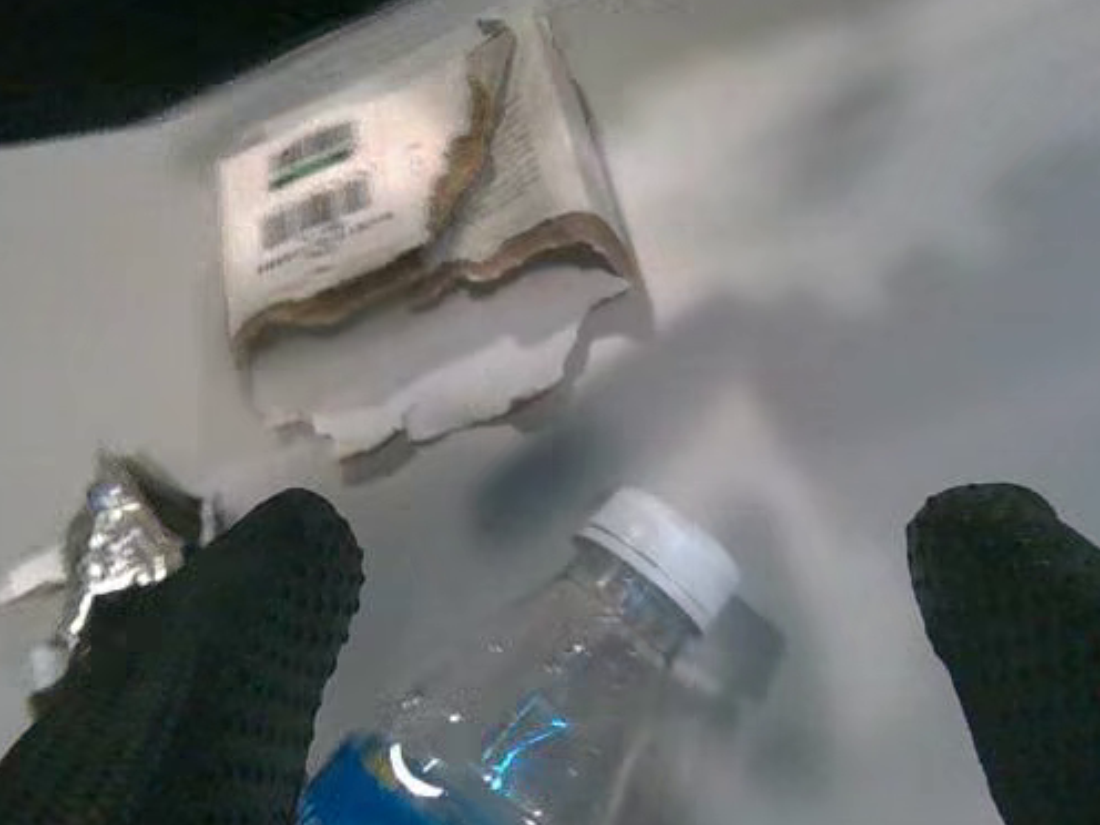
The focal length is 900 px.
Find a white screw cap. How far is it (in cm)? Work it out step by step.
Location: (637, 528)
Endpoints: (606, 506), (727, 600)
Apparent size = √((727 − 606)² + (600 − 506)²) = 153 px
Real size ≈ 2.8 cm
Depth = focal length × real size ÷ apparent size = 900 × 2.8 ÷ 153 = 16.5 cm
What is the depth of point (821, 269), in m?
0.19
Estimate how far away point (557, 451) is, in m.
0.20
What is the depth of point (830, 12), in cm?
20.9
